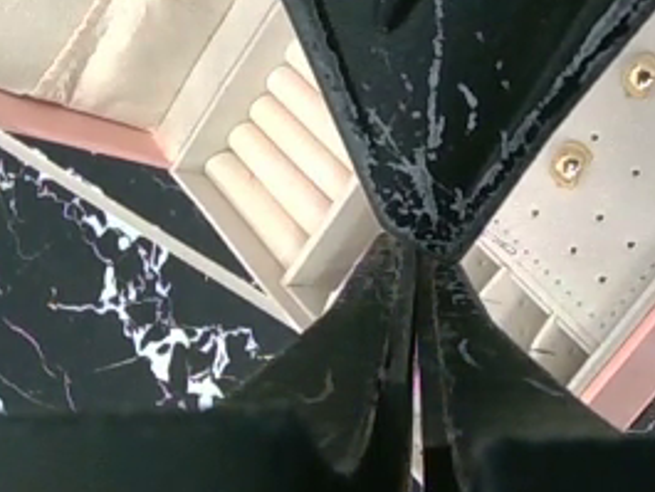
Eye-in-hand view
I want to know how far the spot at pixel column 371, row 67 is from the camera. Roughly 115 mm.
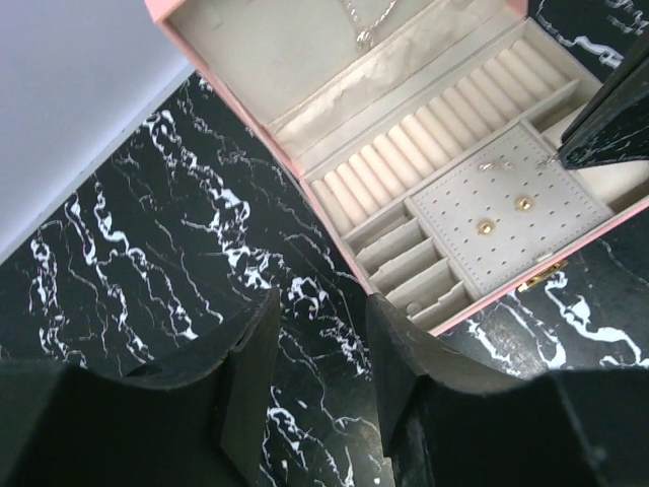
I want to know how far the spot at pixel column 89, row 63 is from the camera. Roughly 458 mm.
